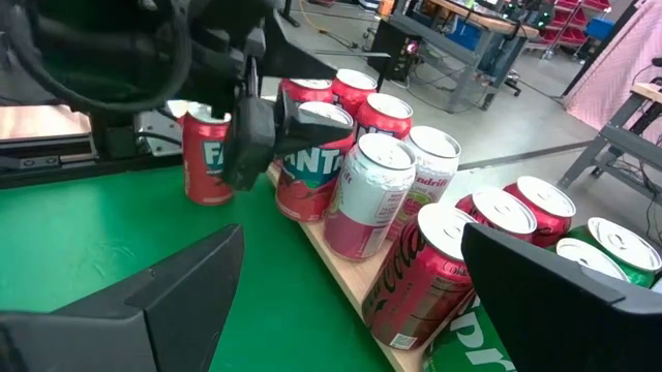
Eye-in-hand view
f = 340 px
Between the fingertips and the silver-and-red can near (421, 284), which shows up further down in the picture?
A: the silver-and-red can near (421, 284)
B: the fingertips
A
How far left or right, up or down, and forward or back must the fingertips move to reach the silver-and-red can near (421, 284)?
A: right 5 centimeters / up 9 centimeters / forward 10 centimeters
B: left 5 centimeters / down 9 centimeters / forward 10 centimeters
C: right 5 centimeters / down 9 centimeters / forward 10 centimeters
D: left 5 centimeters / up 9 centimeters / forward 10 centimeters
C
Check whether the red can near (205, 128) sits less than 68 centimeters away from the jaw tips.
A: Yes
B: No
A
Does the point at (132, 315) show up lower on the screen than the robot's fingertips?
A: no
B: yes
B
